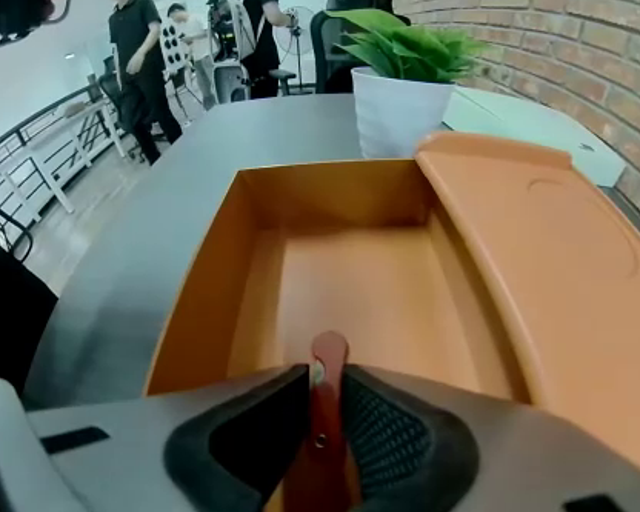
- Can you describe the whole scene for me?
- A gripper is working over a grey table, in front of an empty orange box with its matching lid leaning at the right side. Behind it are a leafy green plant in a white pot, a pale green box-like item and a brick wall. Several people are standing in the bright room in the background, near a railing and some equipment.
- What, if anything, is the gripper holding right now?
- It is holding a slim reddish-brown object with a rounded end, pinched between its two dark fingers.
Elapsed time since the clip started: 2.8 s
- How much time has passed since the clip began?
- 2.8 seconds have passed since the clip started.
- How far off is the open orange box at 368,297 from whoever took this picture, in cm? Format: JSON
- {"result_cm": 14.5}
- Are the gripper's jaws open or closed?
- The jaws are mostly closed, clamped on something narrow between them.
